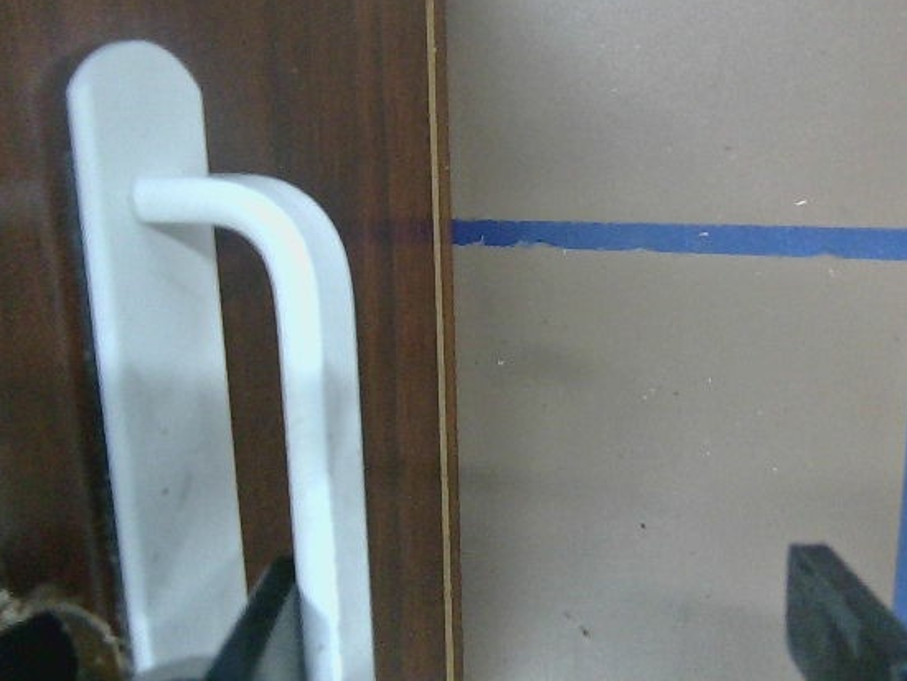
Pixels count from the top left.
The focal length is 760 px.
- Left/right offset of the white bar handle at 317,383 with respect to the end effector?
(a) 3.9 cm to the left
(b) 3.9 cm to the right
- a
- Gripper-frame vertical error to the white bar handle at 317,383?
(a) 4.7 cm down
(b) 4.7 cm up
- b
